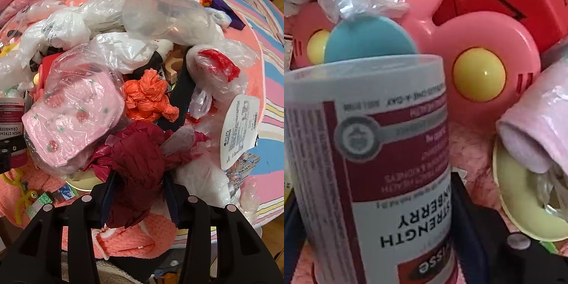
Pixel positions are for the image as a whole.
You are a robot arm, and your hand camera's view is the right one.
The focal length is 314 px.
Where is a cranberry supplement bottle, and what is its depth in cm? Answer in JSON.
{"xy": [370, 188], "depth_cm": 7.5}
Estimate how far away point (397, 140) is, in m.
0.07
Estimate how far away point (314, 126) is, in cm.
7.4
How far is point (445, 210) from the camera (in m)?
0.09
